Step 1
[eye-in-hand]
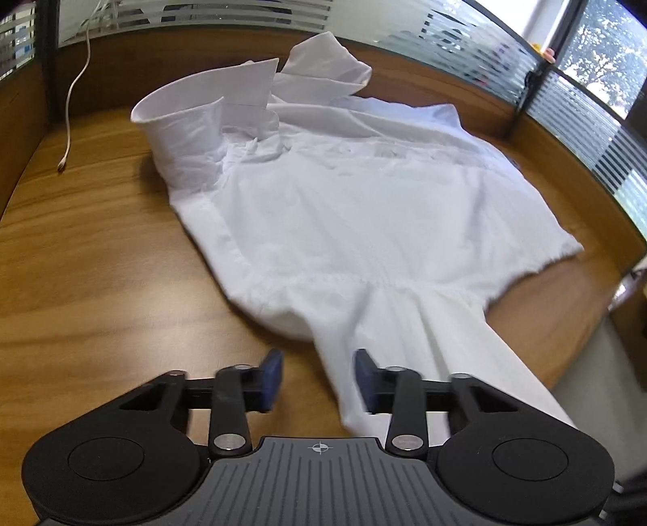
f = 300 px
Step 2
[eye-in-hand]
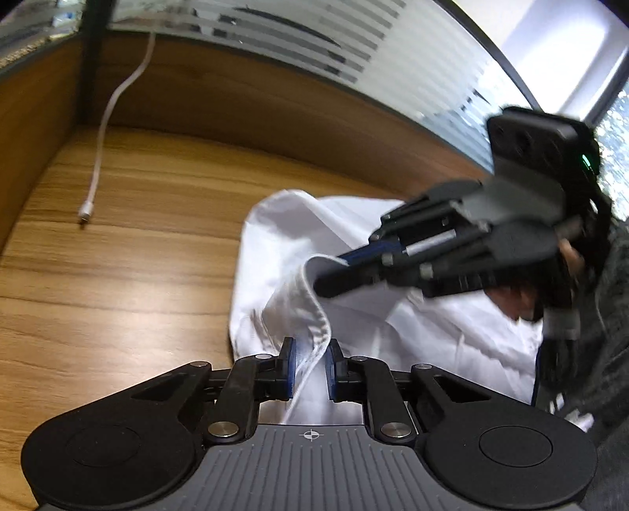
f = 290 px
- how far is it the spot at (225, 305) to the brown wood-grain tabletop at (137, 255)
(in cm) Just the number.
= 8.5
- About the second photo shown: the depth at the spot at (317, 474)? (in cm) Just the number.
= 4.6
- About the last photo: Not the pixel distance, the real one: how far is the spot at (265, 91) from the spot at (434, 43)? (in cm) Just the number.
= 26.7
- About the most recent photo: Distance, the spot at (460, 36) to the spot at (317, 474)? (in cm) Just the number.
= 52.5
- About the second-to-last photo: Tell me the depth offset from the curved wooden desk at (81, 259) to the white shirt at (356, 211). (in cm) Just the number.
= 11.0
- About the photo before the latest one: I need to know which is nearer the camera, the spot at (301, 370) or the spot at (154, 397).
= spot at (154, 397)
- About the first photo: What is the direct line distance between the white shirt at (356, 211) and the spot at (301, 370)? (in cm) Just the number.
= 17.2
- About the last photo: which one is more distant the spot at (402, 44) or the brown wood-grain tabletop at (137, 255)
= spot at (402, 44)
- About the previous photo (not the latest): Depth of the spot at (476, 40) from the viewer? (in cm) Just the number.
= 46.7
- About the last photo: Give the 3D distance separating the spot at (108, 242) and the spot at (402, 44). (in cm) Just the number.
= 43.7
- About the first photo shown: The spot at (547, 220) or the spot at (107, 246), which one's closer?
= spot at (107, 246)
